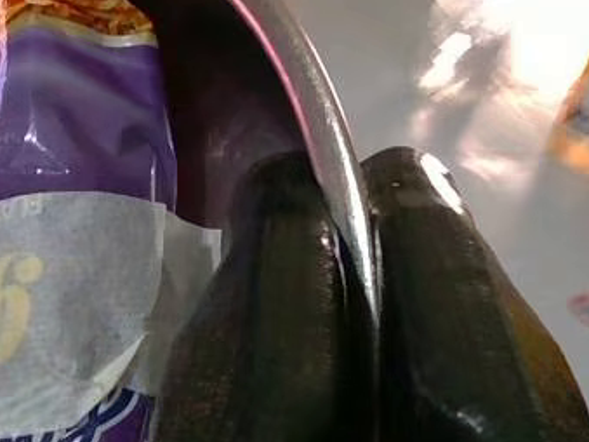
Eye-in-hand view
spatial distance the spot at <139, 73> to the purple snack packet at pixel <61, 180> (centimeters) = 2.4
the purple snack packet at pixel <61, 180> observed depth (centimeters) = 10.7
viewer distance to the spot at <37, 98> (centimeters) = 11.0
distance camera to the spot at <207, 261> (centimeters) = 11.5
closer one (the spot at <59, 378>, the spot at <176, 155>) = spot at <59, 378>
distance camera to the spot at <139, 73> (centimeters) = 11.9
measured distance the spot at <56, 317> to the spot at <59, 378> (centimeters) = 0.8
